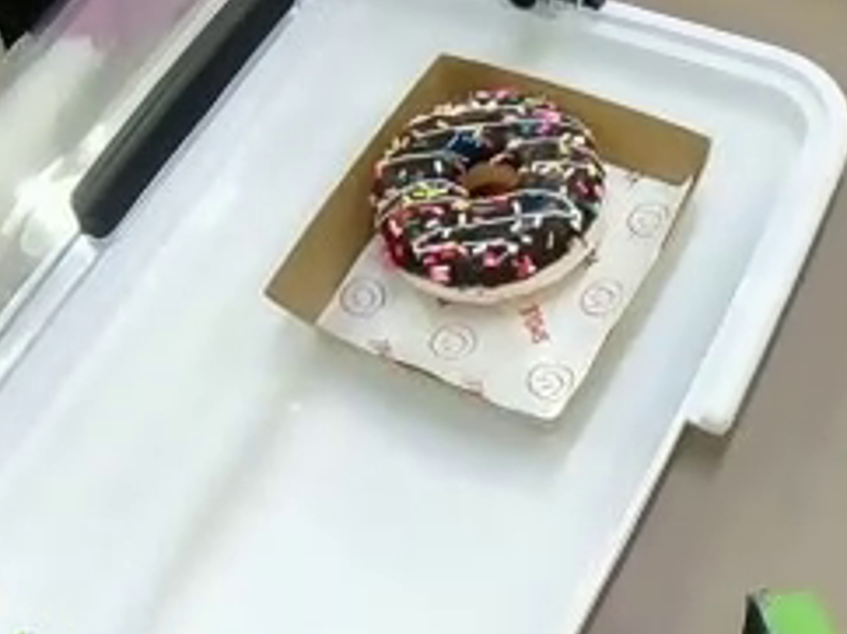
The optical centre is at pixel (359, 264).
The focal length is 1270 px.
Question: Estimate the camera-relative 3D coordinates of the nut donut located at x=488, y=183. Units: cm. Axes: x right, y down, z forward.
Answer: (5.0, -3.1, 49.7)

